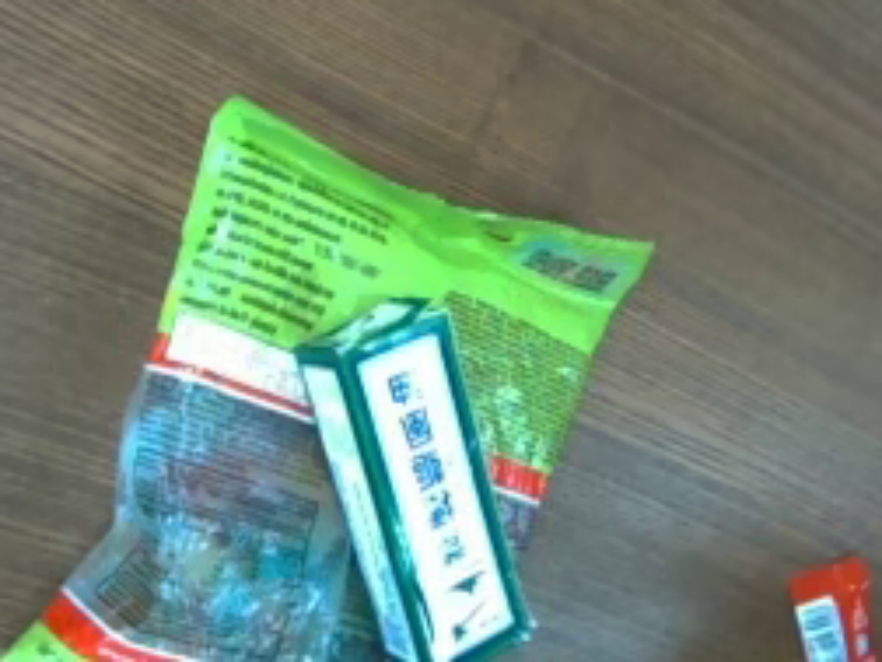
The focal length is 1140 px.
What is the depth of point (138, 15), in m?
0.31
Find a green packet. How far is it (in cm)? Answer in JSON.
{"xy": [204, 642], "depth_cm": 28.2}
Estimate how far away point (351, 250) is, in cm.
30.2
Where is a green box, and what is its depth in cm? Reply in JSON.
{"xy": [383, 373], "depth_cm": 28.4}
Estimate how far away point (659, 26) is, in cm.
38.0
